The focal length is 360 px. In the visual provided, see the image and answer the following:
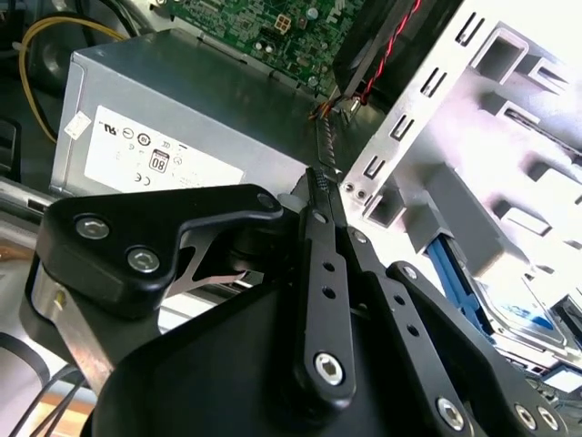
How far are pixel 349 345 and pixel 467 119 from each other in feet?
1.021

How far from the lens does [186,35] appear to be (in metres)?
0.284

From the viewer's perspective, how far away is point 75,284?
7.1cm

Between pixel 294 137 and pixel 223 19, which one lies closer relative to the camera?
pixel 294 137

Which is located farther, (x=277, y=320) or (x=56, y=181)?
(x=56, y=181)

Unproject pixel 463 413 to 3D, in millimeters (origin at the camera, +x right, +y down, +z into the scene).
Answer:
(31, 36, 64)

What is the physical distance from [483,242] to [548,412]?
0.613 ft

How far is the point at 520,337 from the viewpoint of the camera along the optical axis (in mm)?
255

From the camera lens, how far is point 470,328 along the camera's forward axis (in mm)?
95

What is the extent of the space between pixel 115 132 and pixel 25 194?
0.208ft

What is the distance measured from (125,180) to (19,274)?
0.326m

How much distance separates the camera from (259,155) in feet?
0.603

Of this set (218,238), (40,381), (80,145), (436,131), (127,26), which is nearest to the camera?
(218,238)

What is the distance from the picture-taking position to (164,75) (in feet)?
0.623

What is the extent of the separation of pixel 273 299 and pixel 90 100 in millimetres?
148

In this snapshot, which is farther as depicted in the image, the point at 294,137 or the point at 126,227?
the point at 294,137

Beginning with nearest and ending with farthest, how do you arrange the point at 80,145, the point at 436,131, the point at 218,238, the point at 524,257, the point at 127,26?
the point at 218,238, the point at 80,145, the point at 524,257, the point at 127,26, the point at 436,131

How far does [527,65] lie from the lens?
27.8 centimetres

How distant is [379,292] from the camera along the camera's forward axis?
0.302 ft

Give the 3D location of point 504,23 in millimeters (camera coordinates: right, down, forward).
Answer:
(169, -152, 280)

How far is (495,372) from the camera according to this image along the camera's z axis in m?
0.081

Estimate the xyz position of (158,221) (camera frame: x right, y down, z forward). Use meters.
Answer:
(-0.031, 0.001, 0.085)

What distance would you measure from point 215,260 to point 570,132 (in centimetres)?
35.8
